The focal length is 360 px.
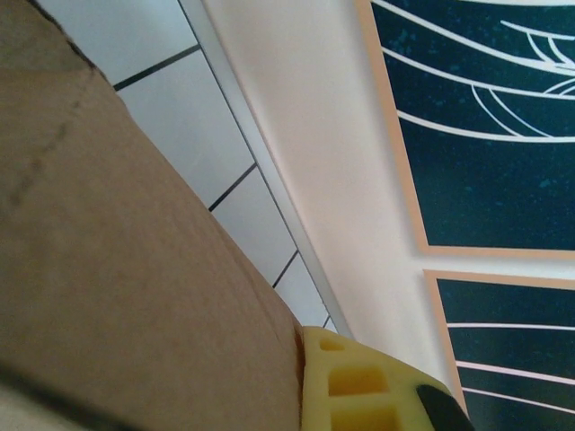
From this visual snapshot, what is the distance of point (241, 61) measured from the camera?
0.285m

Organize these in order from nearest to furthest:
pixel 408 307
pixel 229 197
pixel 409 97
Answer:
pixel 409 97 < pixel 229 197 < pixel 408 307

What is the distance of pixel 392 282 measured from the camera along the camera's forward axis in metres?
0.377

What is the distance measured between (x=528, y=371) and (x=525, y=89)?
1.001 ft

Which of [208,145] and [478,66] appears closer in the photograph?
[478,66]

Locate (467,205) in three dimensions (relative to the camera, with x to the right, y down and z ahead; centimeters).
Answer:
(14.5, -1.0, 28.3)

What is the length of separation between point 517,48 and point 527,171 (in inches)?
3.32

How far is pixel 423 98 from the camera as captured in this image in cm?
24.7

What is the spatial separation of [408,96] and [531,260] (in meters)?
0.169

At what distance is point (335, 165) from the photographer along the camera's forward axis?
0.315 m

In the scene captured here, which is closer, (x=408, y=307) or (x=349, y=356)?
(x=349, y=356)

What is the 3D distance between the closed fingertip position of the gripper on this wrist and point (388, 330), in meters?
0.378

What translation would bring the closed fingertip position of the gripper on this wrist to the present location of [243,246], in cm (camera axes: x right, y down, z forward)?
(-3.6, -1.0, 19.8)

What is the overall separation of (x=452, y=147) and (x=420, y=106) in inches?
1.55

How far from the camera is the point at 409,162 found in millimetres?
283

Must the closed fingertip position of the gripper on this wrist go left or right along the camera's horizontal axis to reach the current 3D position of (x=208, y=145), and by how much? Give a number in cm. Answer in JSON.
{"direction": "left", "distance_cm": 5.8}

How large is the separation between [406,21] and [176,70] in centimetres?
15.4

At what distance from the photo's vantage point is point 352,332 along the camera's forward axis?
0.451 meters

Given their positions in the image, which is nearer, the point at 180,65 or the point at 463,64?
the point at 463,64

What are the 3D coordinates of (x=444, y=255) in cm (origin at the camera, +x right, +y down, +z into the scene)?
(14.5, 3.5, 32.5)

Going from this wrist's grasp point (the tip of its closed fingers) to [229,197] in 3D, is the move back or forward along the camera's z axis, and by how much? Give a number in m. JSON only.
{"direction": "forward", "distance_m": 0.186}

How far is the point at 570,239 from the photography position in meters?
0.261

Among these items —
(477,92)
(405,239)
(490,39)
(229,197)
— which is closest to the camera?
(490,39)

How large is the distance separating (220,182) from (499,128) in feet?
0.655

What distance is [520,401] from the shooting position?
40.7 centimetres

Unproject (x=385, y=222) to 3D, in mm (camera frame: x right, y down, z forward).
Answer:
(93, 4, 330)

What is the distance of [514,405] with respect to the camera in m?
0.417
